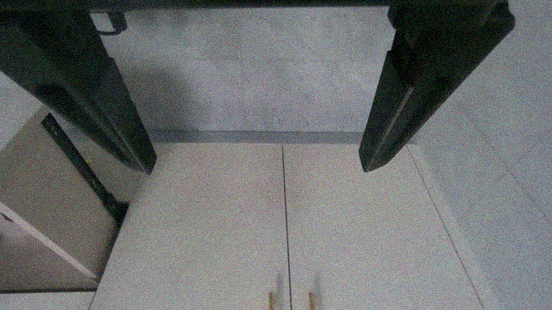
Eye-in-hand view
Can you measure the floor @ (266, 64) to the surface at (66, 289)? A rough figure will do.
759 mm
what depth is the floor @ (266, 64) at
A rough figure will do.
824 mm
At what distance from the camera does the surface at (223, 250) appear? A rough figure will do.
662 mm
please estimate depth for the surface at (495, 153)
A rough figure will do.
603 mm
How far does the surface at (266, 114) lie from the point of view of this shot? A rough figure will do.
950 mm
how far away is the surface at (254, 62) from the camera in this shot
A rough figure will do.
820 mm
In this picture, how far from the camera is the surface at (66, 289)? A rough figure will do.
644 mm
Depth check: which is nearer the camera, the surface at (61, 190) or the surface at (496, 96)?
the surface at (61, 190)
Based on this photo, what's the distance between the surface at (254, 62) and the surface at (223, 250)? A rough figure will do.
520 mm
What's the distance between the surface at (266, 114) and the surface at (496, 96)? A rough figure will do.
617 mm
